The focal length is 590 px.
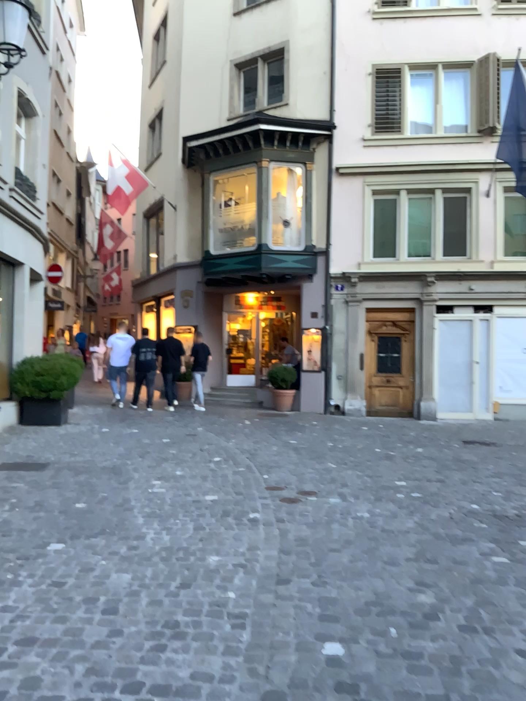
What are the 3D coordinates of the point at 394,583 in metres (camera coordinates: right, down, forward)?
(0.75, 1.35, 3.33)

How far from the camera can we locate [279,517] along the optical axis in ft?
15.4

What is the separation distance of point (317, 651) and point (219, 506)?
2.51 m

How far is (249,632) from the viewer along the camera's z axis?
8.91ft

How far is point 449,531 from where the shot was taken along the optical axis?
432 centimetres

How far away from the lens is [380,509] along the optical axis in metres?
4.95

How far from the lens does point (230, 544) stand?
399cm

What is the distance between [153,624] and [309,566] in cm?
115

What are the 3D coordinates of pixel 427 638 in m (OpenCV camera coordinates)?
(0.75, 1.34, 2.67)

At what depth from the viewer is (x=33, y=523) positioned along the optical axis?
4340mm

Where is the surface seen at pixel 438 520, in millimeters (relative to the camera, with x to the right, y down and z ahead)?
(1375, 1383, 4609)

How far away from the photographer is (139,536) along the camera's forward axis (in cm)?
409

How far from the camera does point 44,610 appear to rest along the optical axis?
290 cm

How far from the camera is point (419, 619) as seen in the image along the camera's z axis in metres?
2.87
